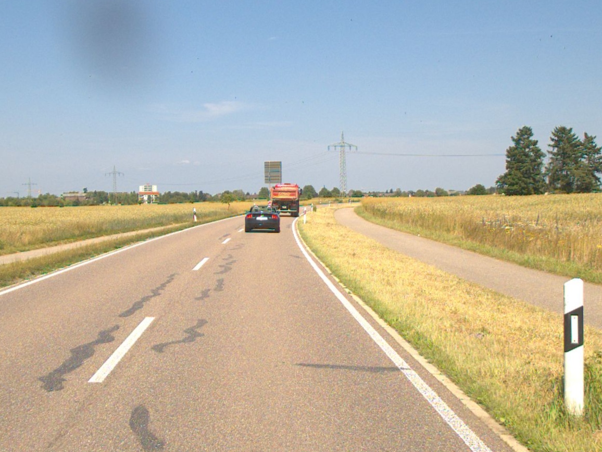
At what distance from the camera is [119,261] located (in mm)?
21236

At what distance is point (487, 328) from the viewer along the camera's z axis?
33.8 feet

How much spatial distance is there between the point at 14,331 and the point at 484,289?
389 inches

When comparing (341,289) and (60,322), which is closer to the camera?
(60,322)

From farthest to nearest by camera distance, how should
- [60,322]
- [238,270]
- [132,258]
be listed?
[132,258], [238,270], [60,322]

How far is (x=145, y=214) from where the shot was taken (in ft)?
256

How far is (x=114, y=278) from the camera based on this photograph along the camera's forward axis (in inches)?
650

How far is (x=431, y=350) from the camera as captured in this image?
891cm

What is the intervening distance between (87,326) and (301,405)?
182 inches

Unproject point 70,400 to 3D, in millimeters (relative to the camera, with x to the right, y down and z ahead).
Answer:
(-1816, 1306, 6589)

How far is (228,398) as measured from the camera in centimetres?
673

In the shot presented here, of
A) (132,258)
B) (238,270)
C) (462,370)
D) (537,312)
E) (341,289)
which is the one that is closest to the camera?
(462,370)

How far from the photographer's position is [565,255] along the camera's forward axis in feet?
83.4

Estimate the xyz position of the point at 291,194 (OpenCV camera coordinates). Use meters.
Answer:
(-0.91, -2.80, 78.12)

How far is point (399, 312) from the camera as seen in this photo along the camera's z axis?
11.7 m

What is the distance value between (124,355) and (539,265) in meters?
17.3

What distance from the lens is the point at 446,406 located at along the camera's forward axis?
6.59m

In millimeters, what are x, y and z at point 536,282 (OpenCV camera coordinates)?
(5419, 1241, 19667)

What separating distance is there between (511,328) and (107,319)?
521cm

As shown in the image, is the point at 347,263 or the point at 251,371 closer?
the point at 251,371

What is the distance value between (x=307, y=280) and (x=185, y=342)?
25.4ft

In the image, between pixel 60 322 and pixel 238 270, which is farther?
pixel 238 270

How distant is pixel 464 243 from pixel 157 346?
25670 millimetres
